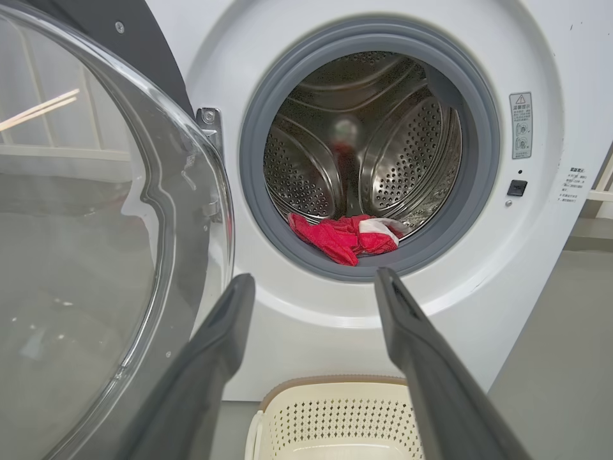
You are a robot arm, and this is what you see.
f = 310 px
**Report the depth value at the spot at (227, 77). Report lengths in centimeters.**
34.7 cm.

**From the viewpoint of this shot, is the spot at (346, 204) under 60 cm away?**
No.

**Depth estimate for the spot at (99, 352), please. Report lengths in centimeters.**
25.5 cm.

**what depth is the spot at (299, 413) at
Report lengths in centimeters.**
50.2 cm.

